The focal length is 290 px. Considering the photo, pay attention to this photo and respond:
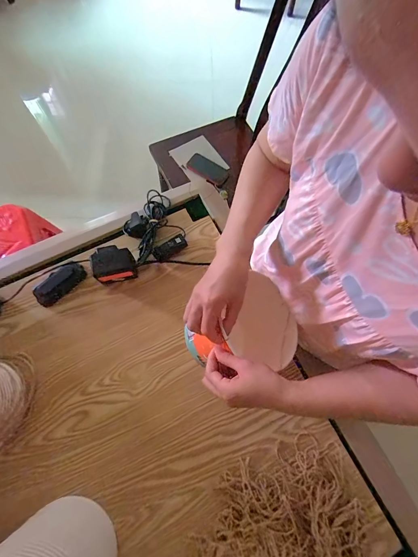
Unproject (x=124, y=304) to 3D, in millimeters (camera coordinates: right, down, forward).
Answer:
(-179, 55, 608)

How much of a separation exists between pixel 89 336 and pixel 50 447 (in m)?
0.204

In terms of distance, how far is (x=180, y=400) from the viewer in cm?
54.8

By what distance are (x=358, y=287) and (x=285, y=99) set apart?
8.70 inches

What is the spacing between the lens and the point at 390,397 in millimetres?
357

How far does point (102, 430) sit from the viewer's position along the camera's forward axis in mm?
531

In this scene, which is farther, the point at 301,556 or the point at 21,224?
the point at 21,224

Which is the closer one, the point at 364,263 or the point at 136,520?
the point at 364,263

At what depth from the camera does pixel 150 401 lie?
0.546 m

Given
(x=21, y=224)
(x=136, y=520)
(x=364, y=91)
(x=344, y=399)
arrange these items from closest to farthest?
(x=364, y=91) < (x=344, y=399) < (x=136, y=520) < (x=21, y=224)

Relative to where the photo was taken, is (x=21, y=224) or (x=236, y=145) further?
(x=236, y=145)

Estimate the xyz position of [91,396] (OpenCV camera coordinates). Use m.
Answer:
(-0.224, 0.226, 0.547)

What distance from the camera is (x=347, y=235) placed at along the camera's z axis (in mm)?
302

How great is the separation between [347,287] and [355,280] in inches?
0.61

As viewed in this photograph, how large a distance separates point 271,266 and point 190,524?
451 millimetres

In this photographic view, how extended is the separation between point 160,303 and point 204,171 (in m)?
0.707

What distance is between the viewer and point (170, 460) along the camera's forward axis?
516 mm

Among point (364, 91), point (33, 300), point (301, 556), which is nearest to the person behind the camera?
point (364, 91)

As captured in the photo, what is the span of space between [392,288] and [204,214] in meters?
0.469

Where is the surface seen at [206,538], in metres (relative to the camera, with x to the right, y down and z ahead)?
(-0.004, 0.424, 0.467)

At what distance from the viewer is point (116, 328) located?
23.29 inches

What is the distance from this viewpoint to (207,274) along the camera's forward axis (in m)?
0.398

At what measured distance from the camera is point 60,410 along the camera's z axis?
537 millimetres
